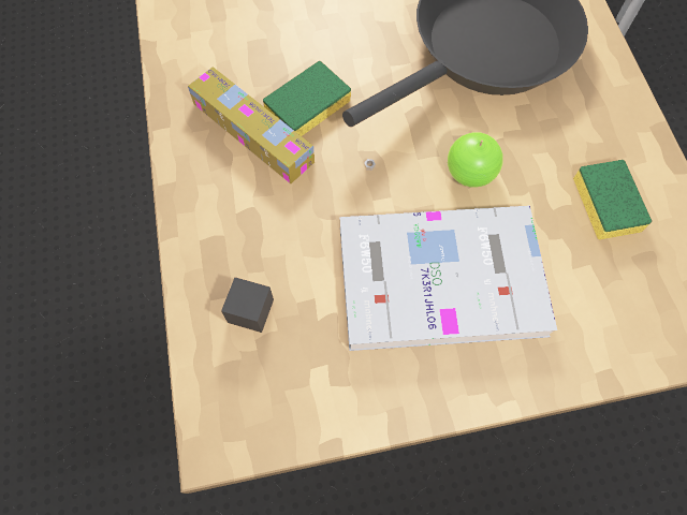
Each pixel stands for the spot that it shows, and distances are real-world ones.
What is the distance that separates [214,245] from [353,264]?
0.589 feet

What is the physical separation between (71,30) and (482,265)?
1.890 meters

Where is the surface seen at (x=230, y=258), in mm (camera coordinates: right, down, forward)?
(-140, 1, 757)

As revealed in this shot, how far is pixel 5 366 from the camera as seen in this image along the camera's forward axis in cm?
160.2

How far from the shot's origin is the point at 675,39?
6.778 ft

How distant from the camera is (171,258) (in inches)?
29.80

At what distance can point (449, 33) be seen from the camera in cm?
90.1

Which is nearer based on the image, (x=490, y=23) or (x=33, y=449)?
(x=490, y=23)

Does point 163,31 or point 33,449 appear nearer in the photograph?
point 163,31

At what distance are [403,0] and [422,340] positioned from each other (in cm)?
53.9

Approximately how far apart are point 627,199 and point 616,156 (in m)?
0.088

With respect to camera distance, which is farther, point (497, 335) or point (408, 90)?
point (408, 90)

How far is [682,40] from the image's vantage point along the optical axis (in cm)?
206.4

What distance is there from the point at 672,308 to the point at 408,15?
55.0cm

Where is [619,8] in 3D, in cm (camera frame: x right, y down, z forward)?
(95.7, -86.4, 212.2)

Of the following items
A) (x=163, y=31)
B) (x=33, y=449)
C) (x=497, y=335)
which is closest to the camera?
(x=497, y=335)

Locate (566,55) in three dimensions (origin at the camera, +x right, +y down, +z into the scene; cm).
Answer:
(31.5, -28.6, 86.6)

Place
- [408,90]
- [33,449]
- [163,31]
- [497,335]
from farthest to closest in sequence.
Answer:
1. [33,449]
2. [163,31]
3. [408,90]
4. [497,335]

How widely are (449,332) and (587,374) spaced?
0.168 metres

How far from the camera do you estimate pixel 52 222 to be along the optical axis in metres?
1.773

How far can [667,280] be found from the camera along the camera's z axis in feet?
2.455

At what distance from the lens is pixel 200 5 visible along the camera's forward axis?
92.6cm

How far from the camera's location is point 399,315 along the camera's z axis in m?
0.699
